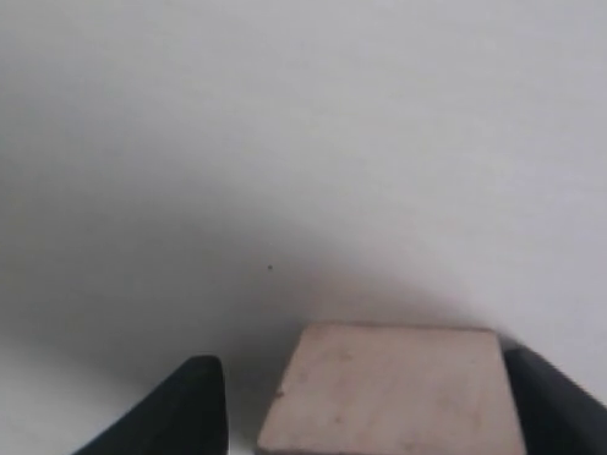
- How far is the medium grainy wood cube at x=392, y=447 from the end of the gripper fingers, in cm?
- about 3.4 cm
